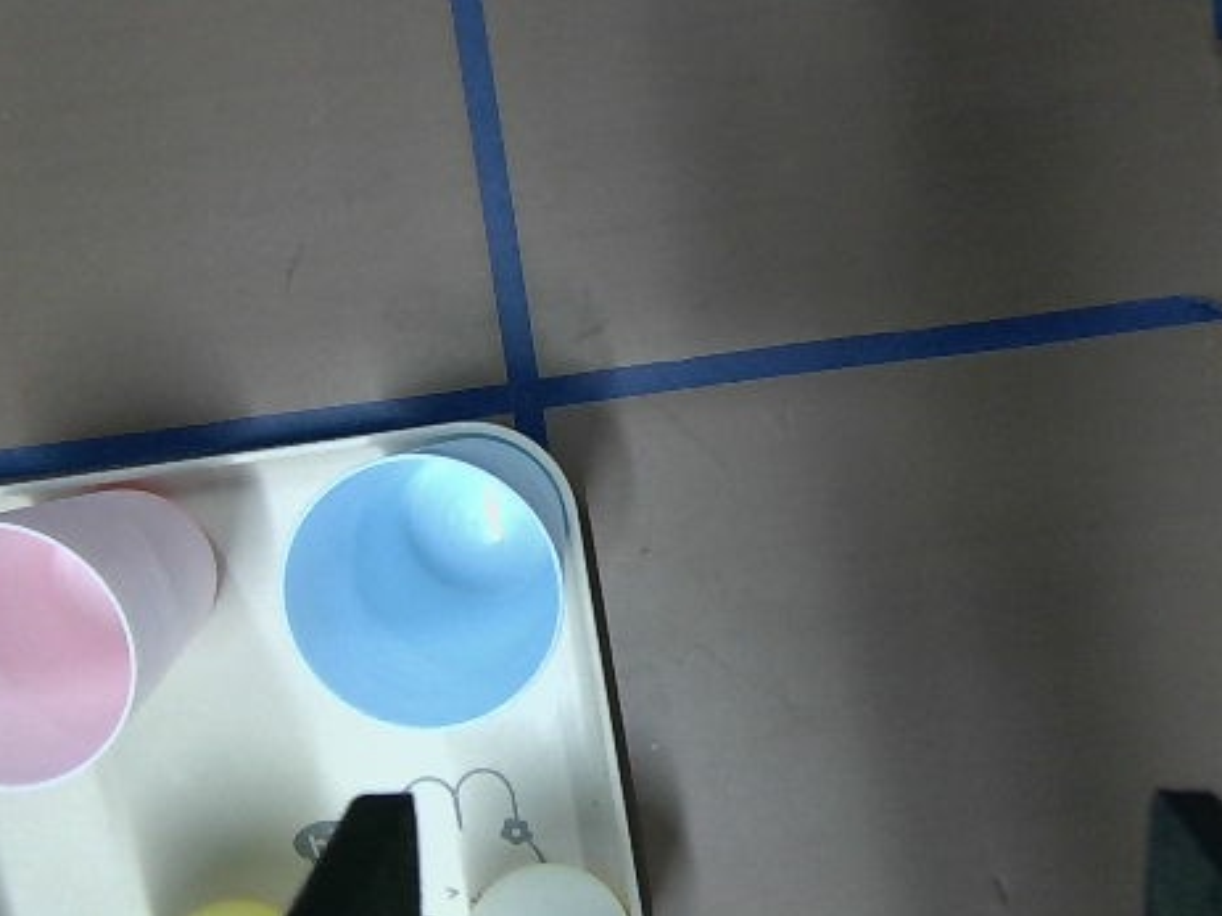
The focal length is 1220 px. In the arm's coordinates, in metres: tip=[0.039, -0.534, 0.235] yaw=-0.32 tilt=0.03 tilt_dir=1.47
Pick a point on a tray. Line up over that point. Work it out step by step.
Tray: at (228, 780)
Spot straight below the gripper: (748, 490)
Gap right in the image ≈ -0.182 m
Gap up in the image ≈ -0.098 m
Image right, in the arm's axes = (cos(yaw), sin(yaw)) = (cos(-0.32), sin(-0.32)) = (0.949, -0.315)
Image up, in the arm's axes = (-sin(yaw), cos(yaw)) = (0.315, 0.949)
Move = gap right * image right + gap up * image up = -0.182 * (0.949, -0.315) + (-0.098) * (0.315, 0.949) = (-0.204, -0.036) m
New position = tip + move = (0.039, -0.534) + (-0.204, -0.036) = (-0.165, -0.570) m
Distance to move = sqrt((-0.204)^2 + (-0.036)^2) = 0.207 m
Lined up already (within 0.02 m)? 0.207 >= 0.02, so no
